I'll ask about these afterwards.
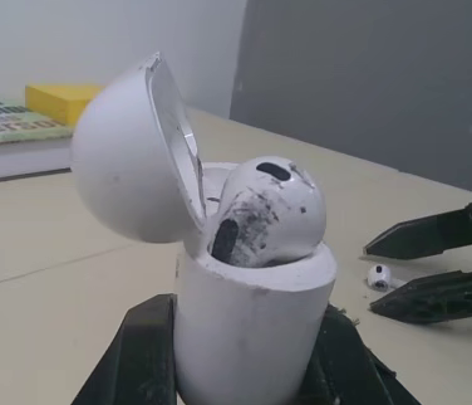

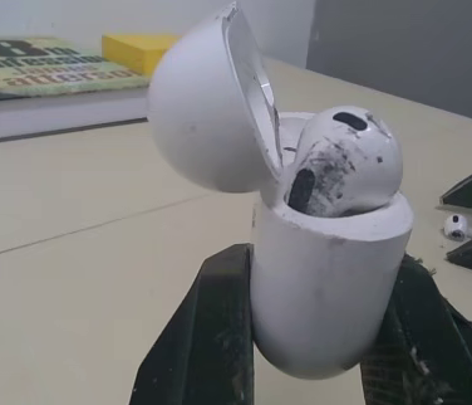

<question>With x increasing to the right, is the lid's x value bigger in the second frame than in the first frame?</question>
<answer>yes</answer>
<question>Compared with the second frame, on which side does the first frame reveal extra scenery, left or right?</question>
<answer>right</answer>
